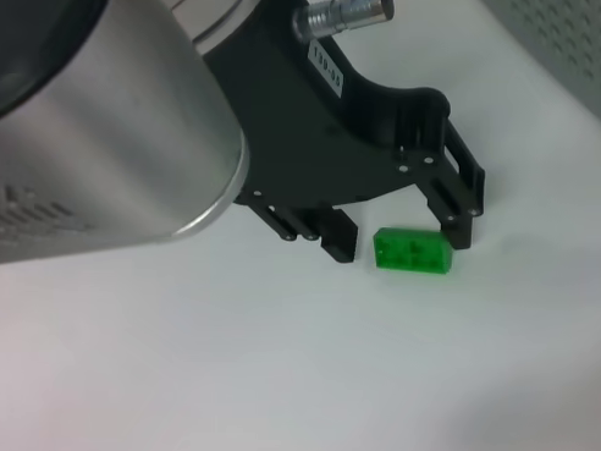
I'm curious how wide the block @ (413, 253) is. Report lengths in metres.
~0.018 metres
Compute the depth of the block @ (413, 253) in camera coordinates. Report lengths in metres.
~0.315 metres
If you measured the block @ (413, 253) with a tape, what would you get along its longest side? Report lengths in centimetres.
~3.4 centimetres
